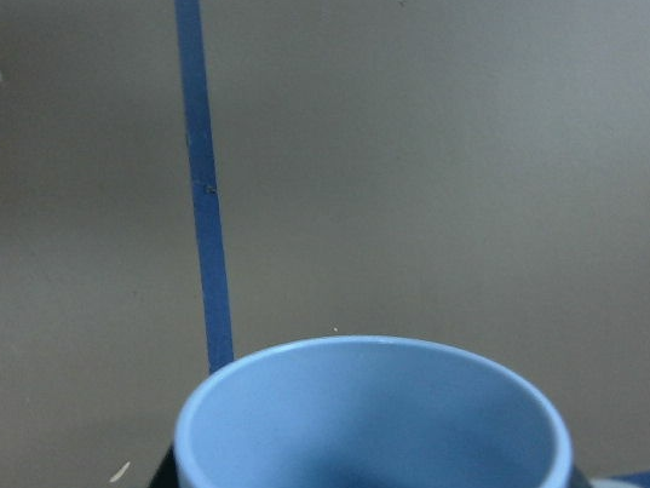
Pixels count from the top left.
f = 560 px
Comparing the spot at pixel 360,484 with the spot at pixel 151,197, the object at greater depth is the spot at pixel 151,197.
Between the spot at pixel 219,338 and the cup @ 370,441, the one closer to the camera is the cup @ 370,441.
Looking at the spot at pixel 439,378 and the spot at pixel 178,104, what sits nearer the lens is the spot at pixel 439,378.
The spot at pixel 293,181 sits 9 inches from the camera.
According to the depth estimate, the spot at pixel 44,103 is 9 inches from the camera.
